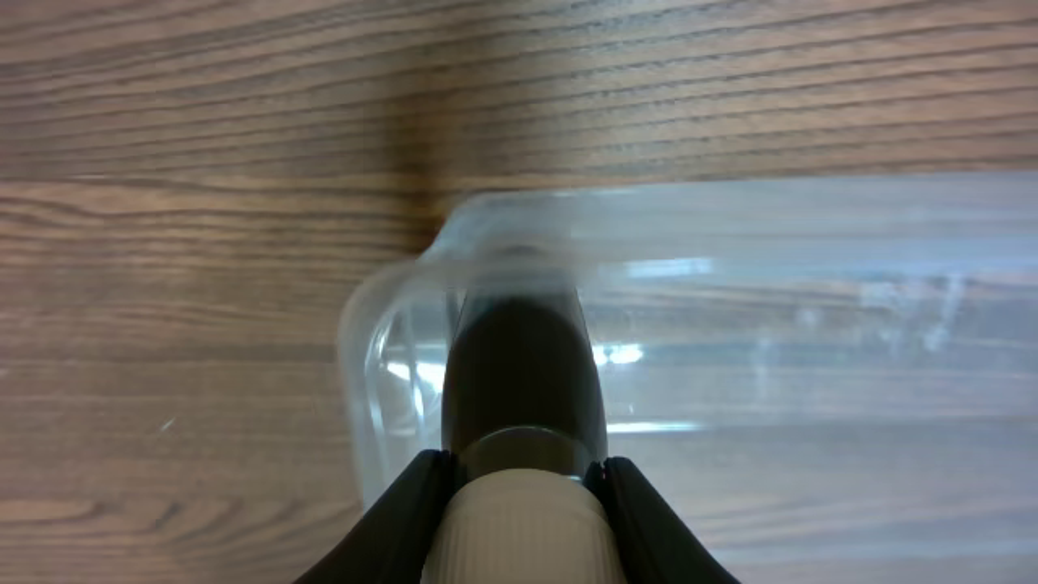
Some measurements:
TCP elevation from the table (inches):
4.9
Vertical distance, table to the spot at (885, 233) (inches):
0.0
